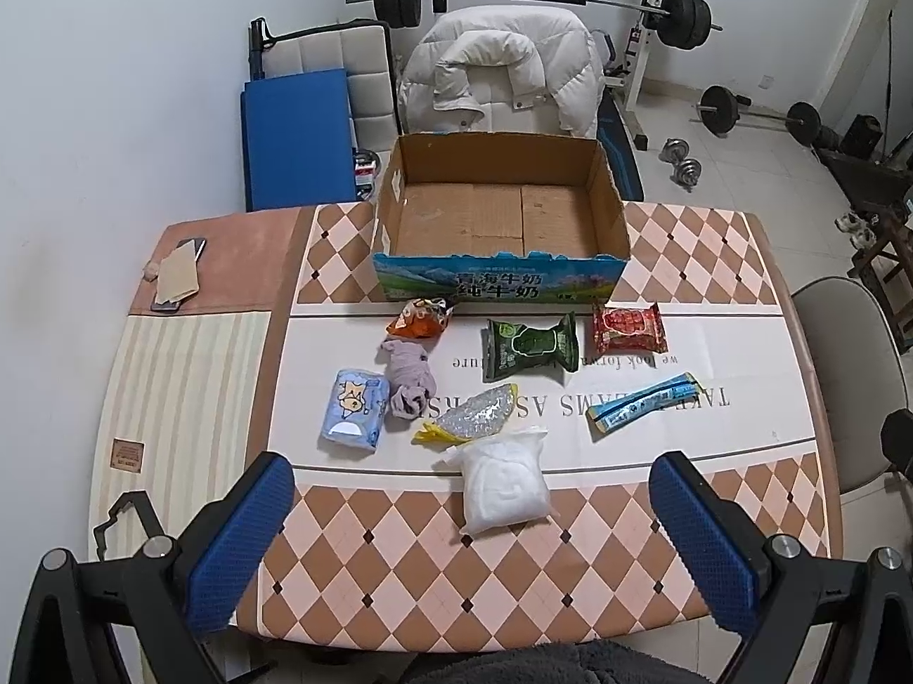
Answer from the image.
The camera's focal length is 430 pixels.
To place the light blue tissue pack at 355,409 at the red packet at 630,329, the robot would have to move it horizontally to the right in the image.
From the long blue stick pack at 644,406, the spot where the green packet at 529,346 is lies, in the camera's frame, 15 centimetres left, 8 centimetres up and 3 centimetres forward.
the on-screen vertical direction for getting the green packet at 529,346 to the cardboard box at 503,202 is up
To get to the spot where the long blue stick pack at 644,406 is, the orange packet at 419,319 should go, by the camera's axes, 30 centimetres right, 12 centimetres down and 4 centimetres back.
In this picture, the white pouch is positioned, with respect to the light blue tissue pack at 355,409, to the right.
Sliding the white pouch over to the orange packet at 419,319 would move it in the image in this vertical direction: up.
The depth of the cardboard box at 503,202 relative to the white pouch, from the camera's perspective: farther.
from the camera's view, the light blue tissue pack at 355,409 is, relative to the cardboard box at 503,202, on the left.
